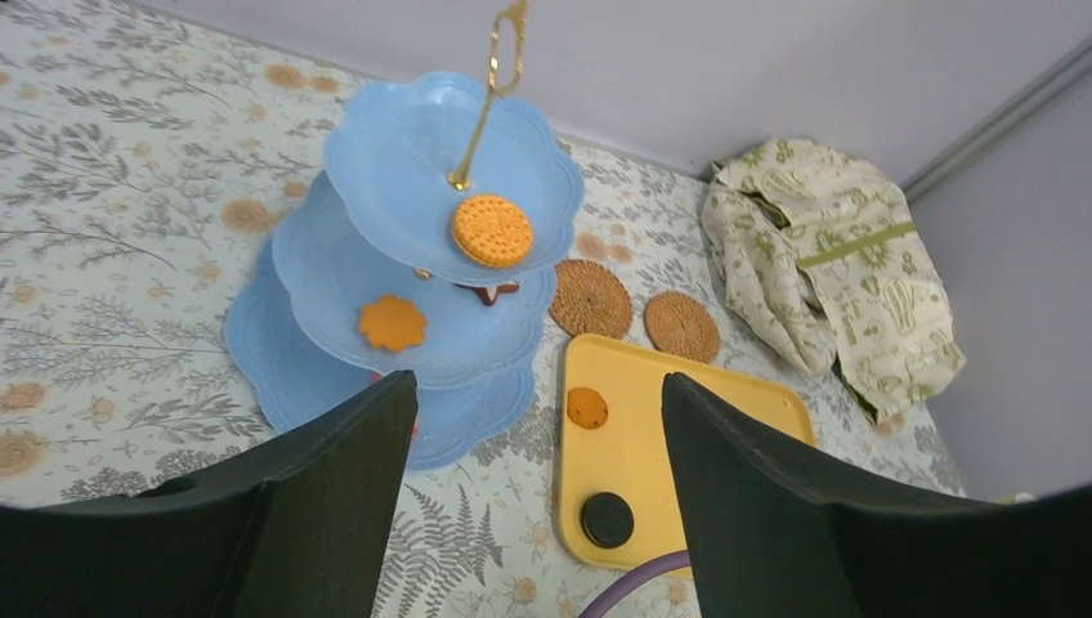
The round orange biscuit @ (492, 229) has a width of 4.7 centimetres.
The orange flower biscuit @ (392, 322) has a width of 4.3 centimetres.
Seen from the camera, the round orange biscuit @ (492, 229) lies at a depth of 31.6 centimetres.
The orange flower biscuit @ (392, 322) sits 36.8 centimetres from the camera.
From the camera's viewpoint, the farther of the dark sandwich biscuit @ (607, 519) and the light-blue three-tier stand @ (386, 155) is the dark sandwich biscuit.
